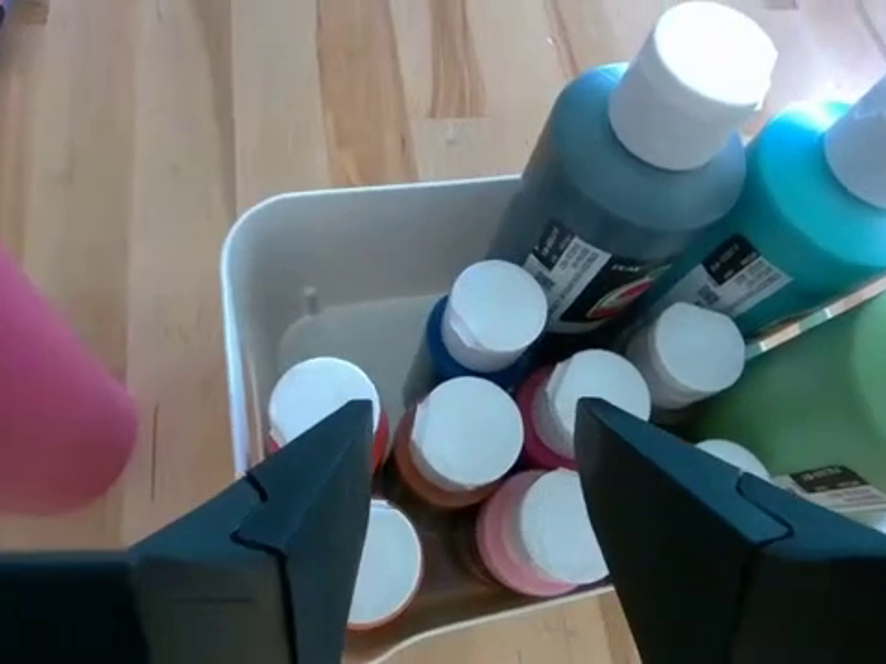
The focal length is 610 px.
(1) If the image is revealed gradually from the bottom up, which of the green bottle @ (874, 408) or the turquoise bottle @ (833, 220) appears first?
Solution: The green bottle
(2) From the wrist camera's view, on which side of the gripper, left or right, could another object sit while sharing the turquoise bottle @ (833, 220)'s side?
Solution: Right
(3) Cutting away the image from the top down, is the green bottle @ (874, 408) gone before the turquoise bottle @ (833, 220)?
Solution: No
